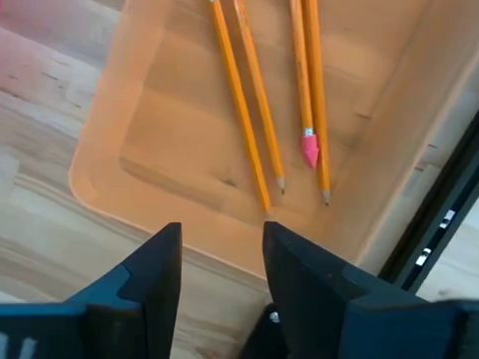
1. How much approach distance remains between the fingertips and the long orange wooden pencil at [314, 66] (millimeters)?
150
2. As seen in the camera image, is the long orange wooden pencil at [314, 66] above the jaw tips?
yes
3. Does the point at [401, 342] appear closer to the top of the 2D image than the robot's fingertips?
no
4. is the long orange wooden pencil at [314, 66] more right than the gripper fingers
yes
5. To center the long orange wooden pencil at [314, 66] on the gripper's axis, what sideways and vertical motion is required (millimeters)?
right 74, up 51
